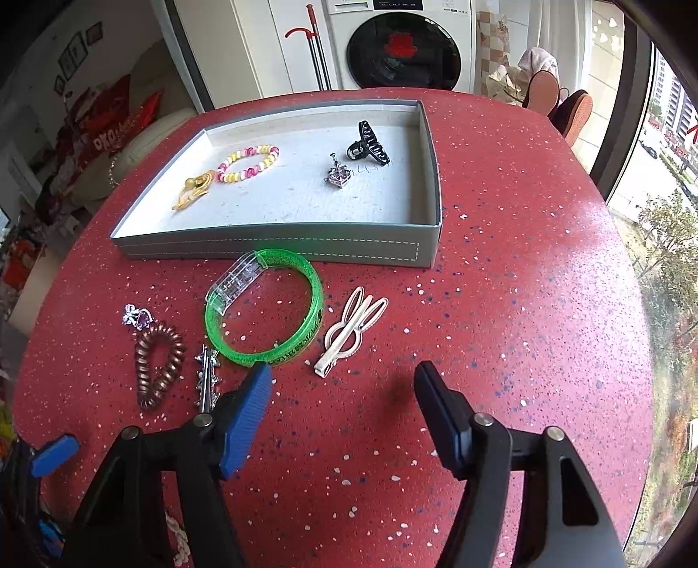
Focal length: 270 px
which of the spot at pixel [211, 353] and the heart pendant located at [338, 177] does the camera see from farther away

heart pendant located at [338, 177]

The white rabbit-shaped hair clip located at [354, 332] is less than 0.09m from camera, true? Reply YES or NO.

NO

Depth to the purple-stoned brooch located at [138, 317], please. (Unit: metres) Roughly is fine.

0.17

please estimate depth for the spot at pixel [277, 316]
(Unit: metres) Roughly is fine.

0.16

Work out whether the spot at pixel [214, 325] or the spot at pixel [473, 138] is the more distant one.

spot at pixel [473, 138]

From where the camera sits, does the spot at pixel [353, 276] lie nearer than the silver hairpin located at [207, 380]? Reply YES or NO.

NO

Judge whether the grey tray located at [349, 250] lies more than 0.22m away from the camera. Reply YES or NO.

NO

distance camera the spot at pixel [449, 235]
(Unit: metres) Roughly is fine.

0.17

